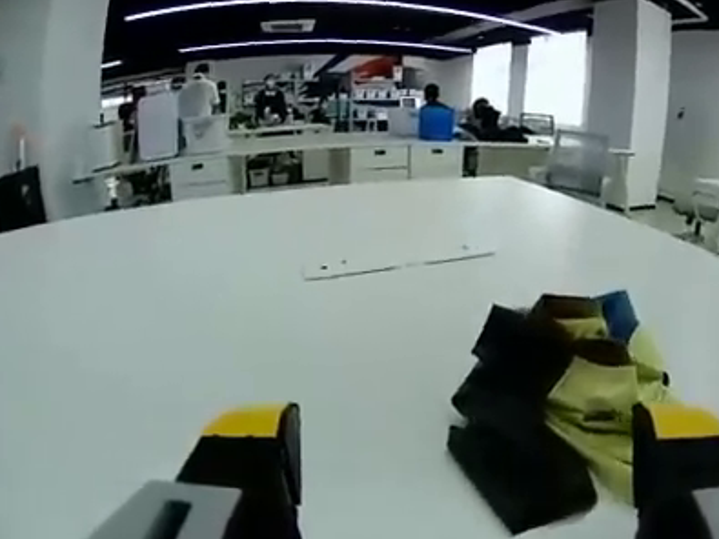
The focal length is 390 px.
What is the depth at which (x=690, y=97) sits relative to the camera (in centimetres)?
327.3

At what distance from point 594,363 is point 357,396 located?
188mm

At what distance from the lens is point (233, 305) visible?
46.5 cm

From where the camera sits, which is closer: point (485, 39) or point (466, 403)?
point (466, 403)

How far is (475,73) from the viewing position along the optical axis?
18.735 ft

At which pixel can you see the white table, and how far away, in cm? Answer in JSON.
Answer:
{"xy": [135, 310], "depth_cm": 45.4}

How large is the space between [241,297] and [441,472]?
0.34 metres

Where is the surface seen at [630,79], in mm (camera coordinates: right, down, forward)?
(2976, -2211, 3180)

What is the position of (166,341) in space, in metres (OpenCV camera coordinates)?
(-0.223, 0.081, 0.392)

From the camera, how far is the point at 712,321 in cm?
32.7

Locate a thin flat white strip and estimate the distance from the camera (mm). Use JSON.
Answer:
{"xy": [397, 259], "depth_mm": 575}

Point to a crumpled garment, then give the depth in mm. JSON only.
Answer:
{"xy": [557, 397], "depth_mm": 238}

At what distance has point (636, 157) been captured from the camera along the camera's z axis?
3.47 metres

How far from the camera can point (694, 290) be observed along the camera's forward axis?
0.40m

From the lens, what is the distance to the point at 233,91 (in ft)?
20.12

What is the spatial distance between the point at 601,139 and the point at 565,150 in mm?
314

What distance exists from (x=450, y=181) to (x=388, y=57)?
577.4 centimetres

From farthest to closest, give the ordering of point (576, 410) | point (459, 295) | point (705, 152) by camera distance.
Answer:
point (705, 152) > point (459, 295) > point (576, 410)

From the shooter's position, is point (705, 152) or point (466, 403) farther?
point (705, 152)

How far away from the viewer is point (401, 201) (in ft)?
2.99
